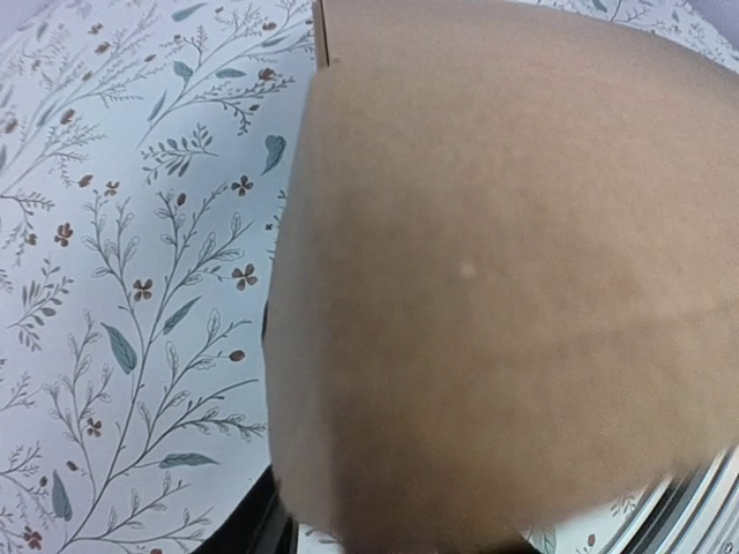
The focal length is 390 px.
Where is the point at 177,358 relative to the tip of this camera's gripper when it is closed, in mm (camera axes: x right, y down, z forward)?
(-101, -6, 98)

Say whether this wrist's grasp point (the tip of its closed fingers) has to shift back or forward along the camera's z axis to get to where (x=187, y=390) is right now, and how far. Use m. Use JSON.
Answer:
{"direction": "forward", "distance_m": 0.094}

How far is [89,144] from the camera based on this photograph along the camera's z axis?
22.3 cm

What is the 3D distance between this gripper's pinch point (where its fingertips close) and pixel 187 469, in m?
0.136

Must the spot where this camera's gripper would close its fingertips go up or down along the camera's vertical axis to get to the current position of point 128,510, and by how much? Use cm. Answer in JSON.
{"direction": "down", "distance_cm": 8.3}

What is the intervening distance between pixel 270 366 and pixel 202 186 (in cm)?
11.3

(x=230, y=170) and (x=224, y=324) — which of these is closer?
(x=224, y=324)

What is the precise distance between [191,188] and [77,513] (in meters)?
0.214

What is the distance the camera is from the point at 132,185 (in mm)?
216

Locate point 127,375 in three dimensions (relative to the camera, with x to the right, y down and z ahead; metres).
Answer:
(-0.132, 0.058, 0.186)

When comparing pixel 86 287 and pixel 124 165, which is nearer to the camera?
pixel 86 287

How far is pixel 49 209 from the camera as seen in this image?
209 millimetres

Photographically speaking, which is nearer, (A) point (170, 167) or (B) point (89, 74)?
(A) point (170, 167)

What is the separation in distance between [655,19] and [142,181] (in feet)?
1.730

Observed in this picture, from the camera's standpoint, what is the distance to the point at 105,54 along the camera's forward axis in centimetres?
24.7

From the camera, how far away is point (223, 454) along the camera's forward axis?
0.586 feet

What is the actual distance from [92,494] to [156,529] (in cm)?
4.5

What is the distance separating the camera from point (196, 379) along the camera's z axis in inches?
7.42

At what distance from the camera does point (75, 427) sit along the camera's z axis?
17.5 centimetres

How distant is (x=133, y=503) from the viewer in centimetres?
16.7

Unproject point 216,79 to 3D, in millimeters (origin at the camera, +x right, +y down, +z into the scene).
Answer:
(-104, -134, 239)

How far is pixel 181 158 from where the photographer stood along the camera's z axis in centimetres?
22.1

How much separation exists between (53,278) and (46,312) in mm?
22

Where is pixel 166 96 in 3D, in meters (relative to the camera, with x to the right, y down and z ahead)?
(-0.140, -0.123, 0.234)
